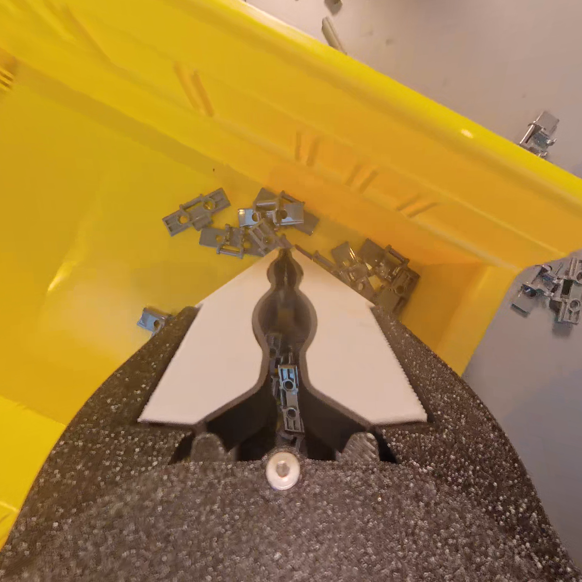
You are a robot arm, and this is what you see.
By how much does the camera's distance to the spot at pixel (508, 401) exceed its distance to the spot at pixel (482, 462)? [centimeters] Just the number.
12.4
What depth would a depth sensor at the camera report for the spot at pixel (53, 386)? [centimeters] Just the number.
18.1
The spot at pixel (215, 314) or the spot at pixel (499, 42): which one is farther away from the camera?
spot at pixel (499, 42)
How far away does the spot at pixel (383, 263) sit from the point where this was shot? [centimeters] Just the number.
16.9
